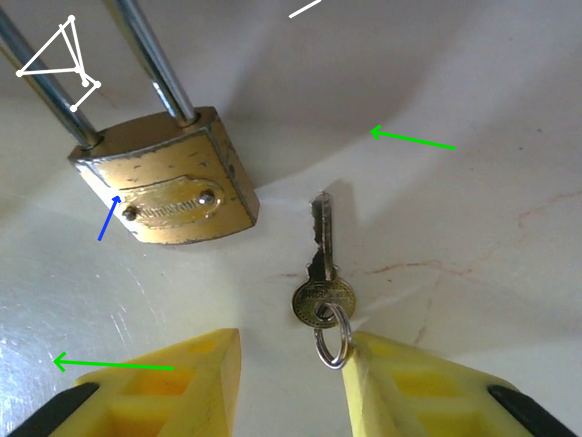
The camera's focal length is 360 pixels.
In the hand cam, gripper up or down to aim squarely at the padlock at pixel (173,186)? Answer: up
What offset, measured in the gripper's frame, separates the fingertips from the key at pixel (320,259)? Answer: 0.6 cm right, 2.5 cm up, 0.3 cm forward
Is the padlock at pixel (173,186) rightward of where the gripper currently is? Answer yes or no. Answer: no
